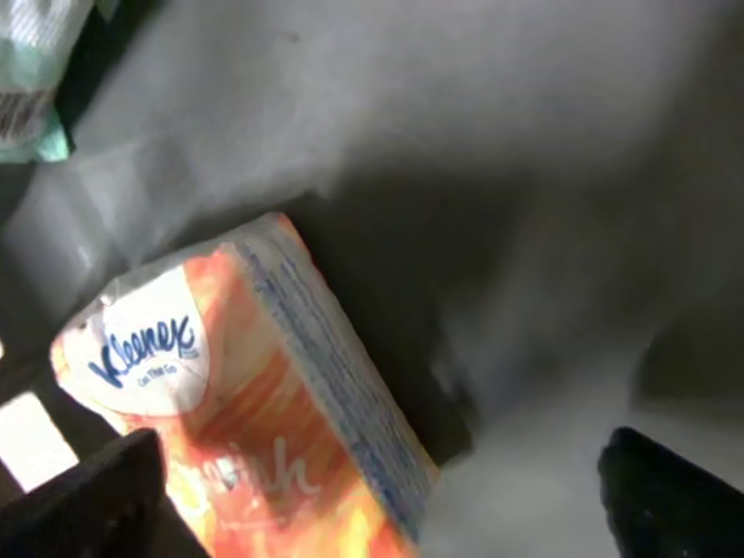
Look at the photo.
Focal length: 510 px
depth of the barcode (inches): 3.4
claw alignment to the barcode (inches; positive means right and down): [-2.6, -2.3]
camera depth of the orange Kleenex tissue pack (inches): 3.7
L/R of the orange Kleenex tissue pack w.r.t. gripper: left
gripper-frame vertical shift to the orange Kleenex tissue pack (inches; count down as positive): -0.3
